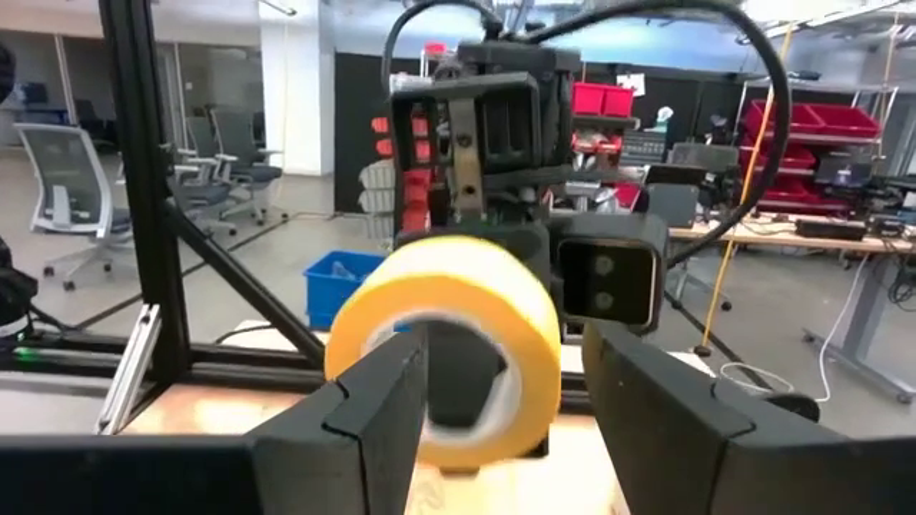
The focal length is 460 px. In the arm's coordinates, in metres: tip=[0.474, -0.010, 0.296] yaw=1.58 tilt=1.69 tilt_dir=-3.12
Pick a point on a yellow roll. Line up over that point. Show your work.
Yellow roll: at (445, 356)
Going straight down, the gripper lands at: (503, 338)
Error right in the picture ~ -0.014 m
Error up in the picture ~ 0.018 m (measured in the arm's xy plane; from this camera angle, the point appears below the landing spot)
Picture right, in the arm's axes = (cos(yaw), sin(yaw)) = (cos(1.58), sin(1.58)) = (-0.009, 1.000)
Picture up, in the arm's axes = (-sin(yaw), cos(yaw)) = (-1.000, -0.009)
Move = error right * picture right + error up * picture up = -0.014 * (-0.009, 1.000) + 0.018 * (-1.000, -0.009) = (-0.018, -0.014) m
Goal = tip + move = (0.474, -0.010) + (-0.018, -0.014) = (0.456, -0.024) m
Length of the move = sqrt((-0.018)**2 + (-0.014)**2) = 0.023 m
Lined up already (within 0.02 m)? 0.023 >= 0.02, so no
